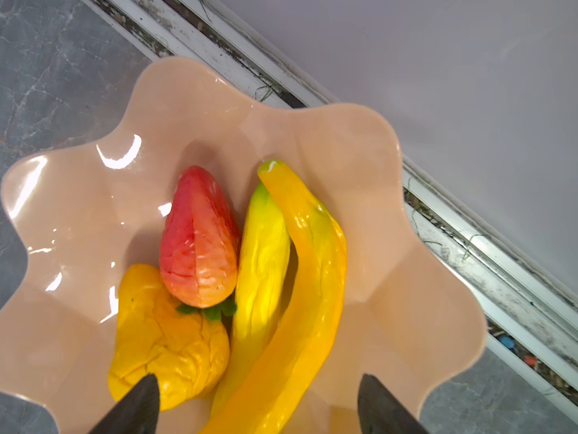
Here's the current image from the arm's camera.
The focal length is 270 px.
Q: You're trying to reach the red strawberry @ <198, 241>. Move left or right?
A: From what I can see, left.
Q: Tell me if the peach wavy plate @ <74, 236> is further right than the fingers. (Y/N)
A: N
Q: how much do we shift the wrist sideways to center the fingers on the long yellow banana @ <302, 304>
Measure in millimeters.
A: 25 mm to the right, more or less.
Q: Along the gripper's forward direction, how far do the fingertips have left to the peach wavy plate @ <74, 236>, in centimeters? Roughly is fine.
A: 9 cm forward.
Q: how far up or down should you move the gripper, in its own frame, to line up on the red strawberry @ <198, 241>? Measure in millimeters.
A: Shift 21 mm up.
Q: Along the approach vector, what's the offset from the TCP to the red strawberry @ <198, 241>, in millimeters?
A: 65 mm from the fingertips.
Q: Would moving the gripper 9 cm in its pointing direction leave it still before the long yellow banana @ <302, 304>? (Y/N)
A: N
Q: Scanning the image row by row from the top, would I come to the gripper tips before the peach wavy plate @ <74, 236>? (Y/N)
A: N.
